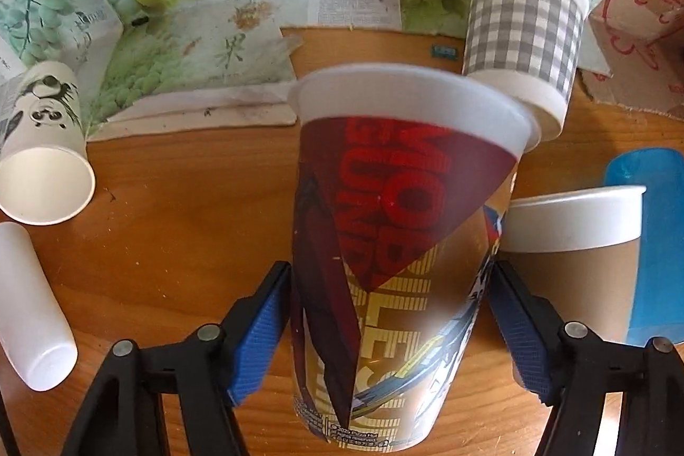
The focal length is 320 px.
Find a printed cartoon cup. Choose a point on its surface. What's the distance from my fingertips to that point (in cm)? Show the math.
Where the fingertips would meet: pixel (389, 265), depth ≈ 13.1 cm
Printed cartoon cup: pixel (408, 156), depth ≈ 7.5 cm
Forward = object depth - fingertip depth = 7.5 - 13.1 = -5.6 cm
Right of the fingertips ≈ 0.4 cm
Down from the fingertips ≈ -4.1 cm
Total distance = √(forward² + right² + down²) = √((-5.6)² + 0.4² + (-4.1)²) = 7.0 cm
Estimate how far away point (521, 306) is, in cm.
8.3
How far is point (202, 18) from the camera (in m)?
0.17
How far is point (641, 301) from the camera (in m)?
0.11
